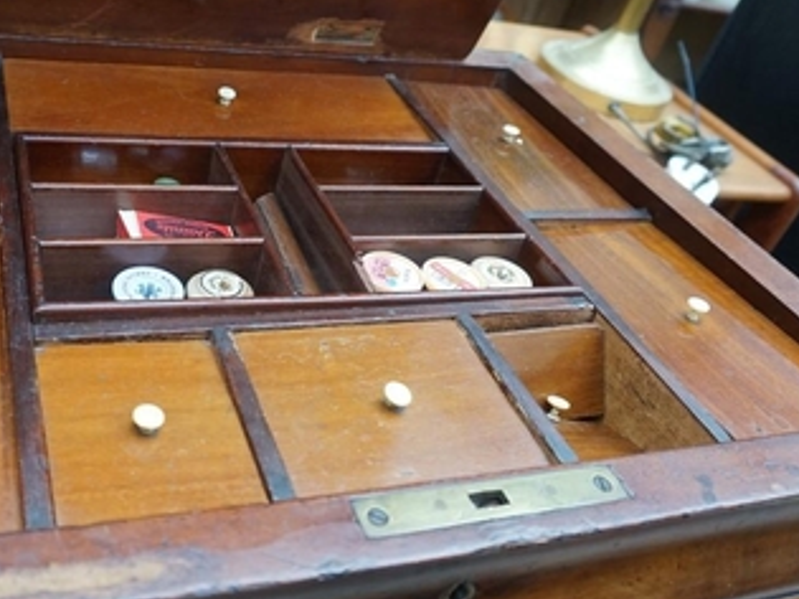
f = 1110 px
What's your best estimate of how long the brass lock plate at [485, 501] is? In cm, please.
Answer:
7.5
